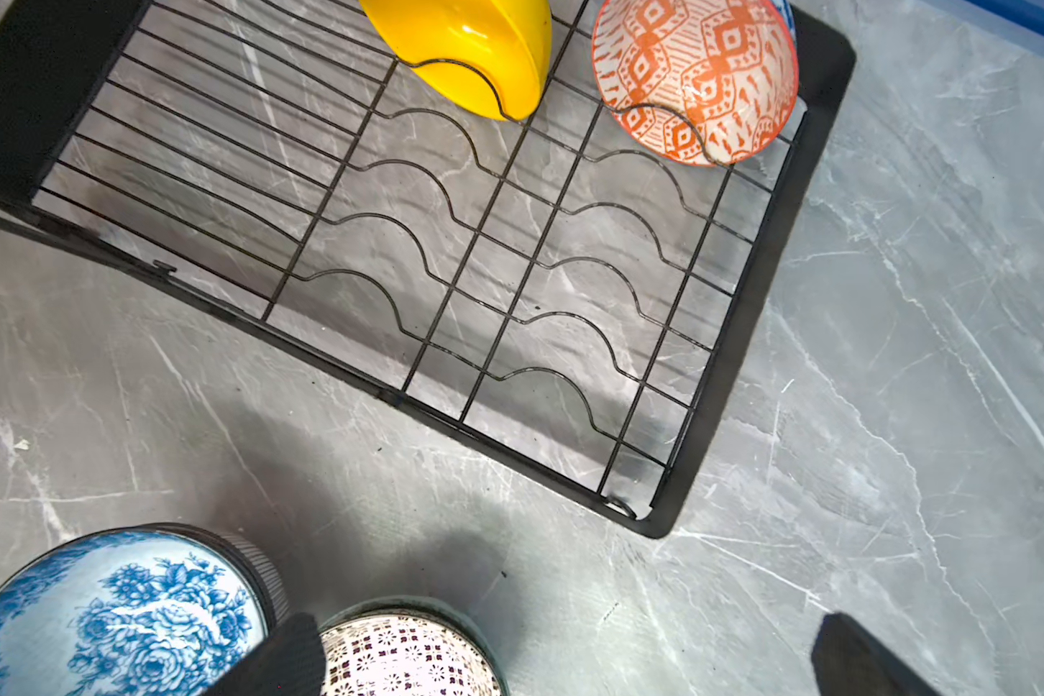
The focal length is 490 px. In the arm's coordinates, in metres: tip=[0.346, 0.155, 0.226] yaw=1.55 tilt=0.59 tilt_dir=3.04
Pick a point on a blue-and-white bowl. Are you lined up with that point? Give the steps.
Blue-and-white bowl: at (130, 617)
Spot straight below the gripper: (553, 491)
Error right in the image ≈ -0.219 m
Error up in the image ≈ -0.054 m
Image right, in the arm's axes = (cos(yaw), sin(yaw)) = (cos(1.55), sin(1.55)) = (0.021, 1.000)
Image up, in the arm's axes = (-sin(yaw), cos(yaw)) = (-1.000, 0.021)
Move = error right · image right + error up · image up = -0.219 · (0.021, 1.000) + (-0.054) · (-1.000, 0.021) = (0.049, -0.220) m
New position = tip + move = (0.346, 0.155) + (0.049, -0.220) = (0.395, -0.065) m
Distance to move = √(0.049² + (-0.220)²) = 0.225 m
Lined up (within 0.02 m)? 0.225 ≥ 0.02, so no
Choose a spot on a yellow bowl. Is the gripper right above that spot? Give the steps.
Yellow bowl: at (456, 3)
Spot straight below the gripper: (553, 491)
Error right in the image ≈ -0.060 m
Error up in the image ≈ 0.273 m
Image right, in the arm's axes = (cos(yaw), sin(yaw)) = (cos(1.55), sin(1.55)) = (0.021, 1.000)
Image up, in the arm's axes = (-sin(yaw), cos(yaw)) = (-1.000, 0.021)
Move = error right · image right + error up · image up = -0.060 · (0.021, 1.000) + 0.273 · (-1.000, 0.021) = (-0.274, -0.054) m
New position = tip + move = (0.346, 0.155) + (-0.274, -0.054) = (0.072, 0.101) m
Distance to move = √((-0.274)² + (-0.054)²) = 0.279 m
Lined up (within 0.02 m)? 0.279 ≥ 0.02, so no
